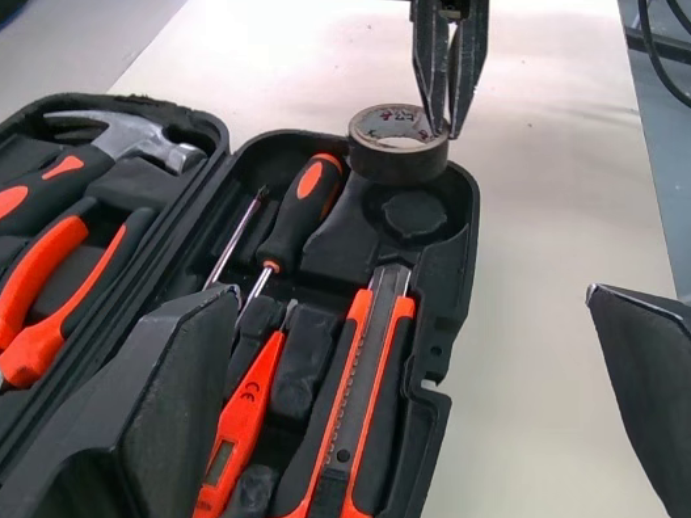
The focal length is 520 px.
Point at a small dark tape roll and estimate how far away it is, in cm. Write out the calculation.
Position in the image: (399, 139)
Edge pixels: (349, 144), (447, 144)
Apparent span = 447 - 349 = 98 px
True span ~ 5.0 cm
Depth = focal length * true span / apparent span = 520 * 5.0 / 98 = 26.5 cm
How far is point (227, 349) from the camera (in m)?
0.097
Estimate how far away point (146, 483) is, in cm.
6.3
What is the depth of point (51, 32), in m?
0.435
